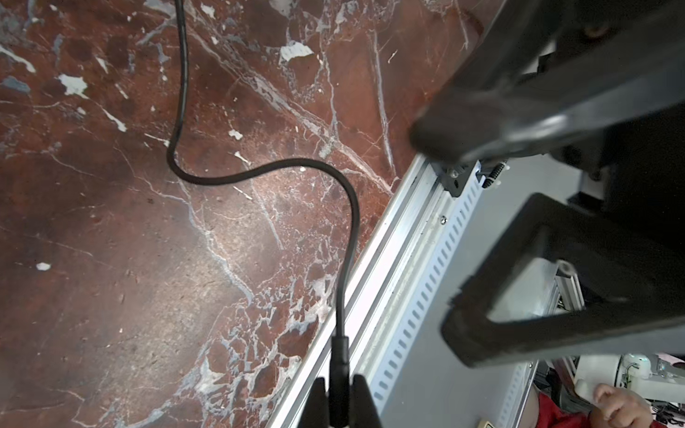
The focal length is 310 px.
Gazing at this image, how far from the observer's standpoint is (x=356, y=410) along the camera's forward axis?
77 millimetres

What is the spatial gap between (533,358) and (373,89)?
9.25 inches

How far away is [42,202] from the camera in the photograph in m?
0.143

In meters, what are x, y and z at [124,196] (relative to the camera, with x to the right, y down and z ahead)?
(-0.118, -0.009, 0.165)

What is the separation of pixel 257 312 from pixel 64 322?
0.107 metres

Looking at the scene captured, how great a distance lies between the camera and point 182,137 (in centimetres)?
18.0

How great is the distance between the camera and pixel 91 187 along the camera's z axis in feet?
0.509

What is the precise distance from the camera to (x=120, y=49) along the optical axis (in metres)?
0.158

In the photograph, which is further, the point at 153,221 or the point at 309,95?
the point at 309,95

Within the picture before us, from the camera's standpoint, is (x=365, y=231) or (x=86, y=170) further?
(x=365, y=231)

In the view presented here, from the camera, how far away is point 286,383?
0.813 feet

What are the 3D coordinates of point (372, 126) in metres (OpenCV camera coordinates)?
(0.026, -0.073, 0.281)

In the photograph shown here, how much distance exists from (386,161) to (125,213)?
21.2cm

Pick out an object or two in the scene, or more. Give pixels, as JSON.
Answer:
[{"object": "cable plug", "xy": [339, 358]}]

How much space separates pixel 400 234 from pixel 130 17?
261 millimetres

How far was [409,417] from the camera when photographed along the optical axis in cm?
36.3

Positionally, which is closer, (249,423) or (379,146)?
(249,423)

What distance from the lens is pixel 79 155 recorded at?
150 mm
